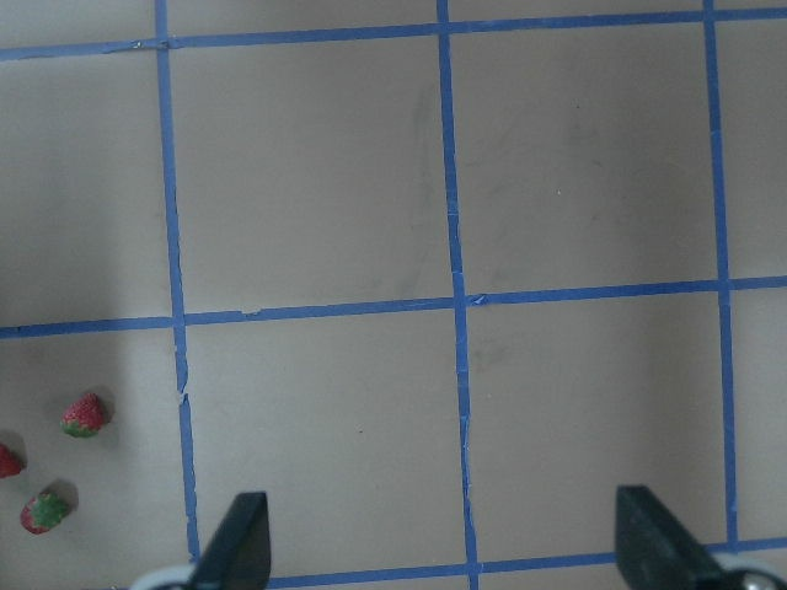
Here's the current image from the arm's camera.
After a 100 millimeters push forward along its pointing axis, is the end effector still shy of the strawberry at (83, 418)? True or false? True
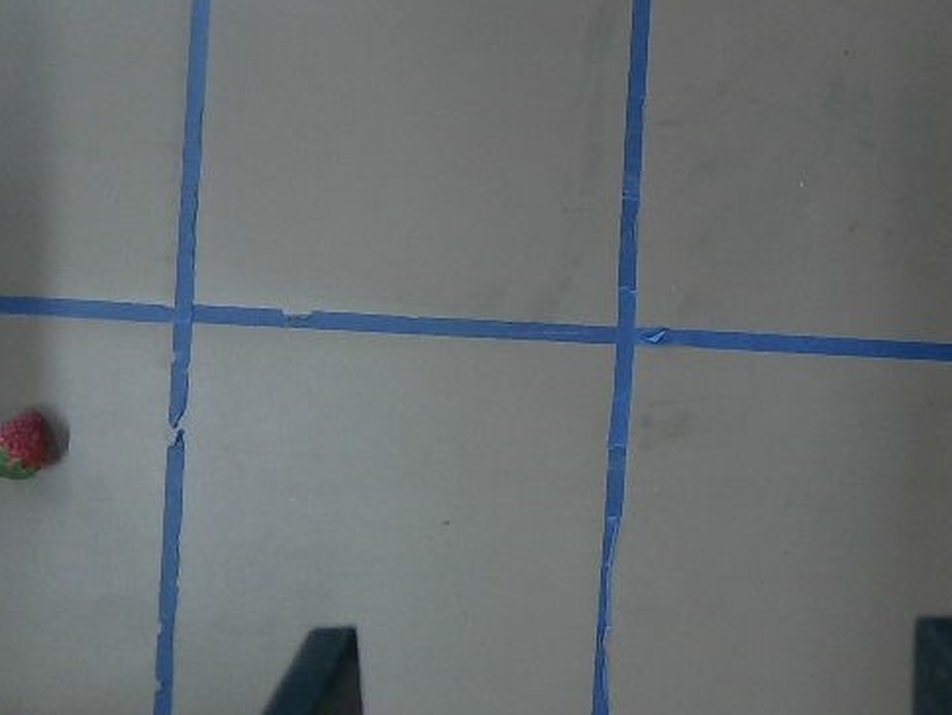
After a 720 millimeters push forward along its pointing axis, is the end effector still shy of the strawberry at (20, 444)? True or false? False
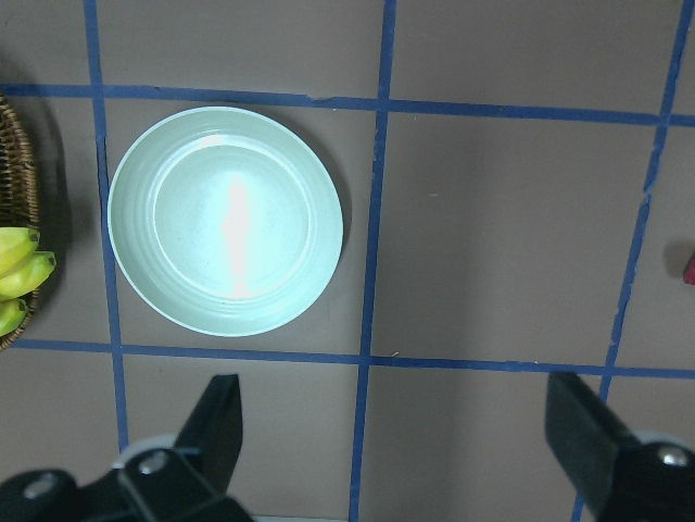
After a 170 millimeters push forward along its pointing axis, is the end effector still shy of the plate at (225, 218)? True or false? True
